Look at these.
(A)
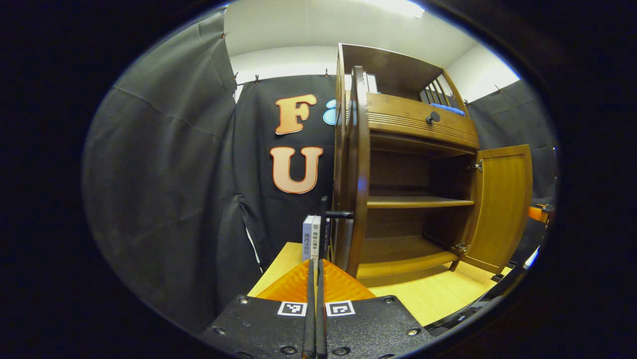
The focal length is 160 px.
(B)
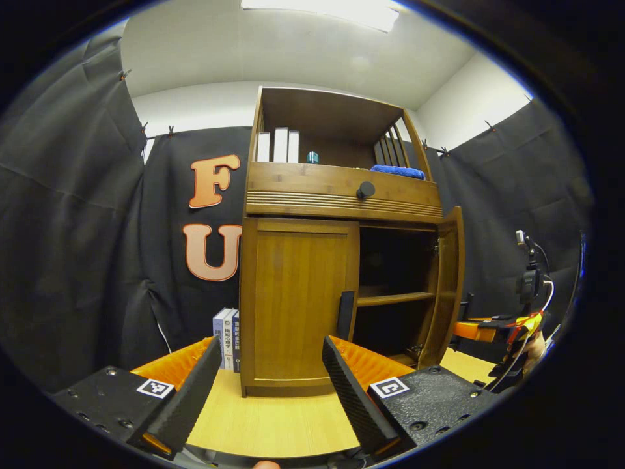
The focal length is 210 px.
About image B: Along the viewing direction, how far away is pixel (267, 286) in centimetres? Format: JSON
{"estimate_cm": 46.5}
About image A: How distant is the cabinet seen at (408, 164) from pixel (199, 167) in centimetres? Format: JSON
{"estimate_cm": 108.4}
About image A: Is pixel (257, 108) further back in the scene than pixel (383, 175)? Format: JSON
{"estimate": true}
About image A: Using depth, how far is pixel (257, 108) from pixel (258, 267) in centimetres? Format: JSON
{"estimate_cm": 138.8}
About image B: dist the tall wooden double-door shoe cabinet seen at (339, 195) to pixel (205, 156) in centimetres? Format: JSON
{"estimate_cm": 93.4}
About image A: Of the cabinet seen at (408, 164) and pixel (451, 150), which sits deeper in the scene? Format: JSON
{"estimate": "cabinet seen at (408, 164)"}
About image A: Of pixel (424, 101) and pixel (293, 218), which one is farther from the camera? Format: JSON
{"estimate": "pixel (293, 218)"}
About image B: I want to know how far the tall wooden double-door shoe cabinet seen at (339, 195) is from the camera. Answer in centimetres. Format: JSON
{"estimate_cm": 51.8}
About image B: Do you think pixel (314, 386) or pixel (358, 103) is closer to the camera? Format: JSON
{"estimate": "pixel (314, 386)"}
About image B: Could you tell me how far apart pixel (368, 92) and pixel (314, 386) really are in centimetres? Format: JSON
{"estimate_cm": 253.2}
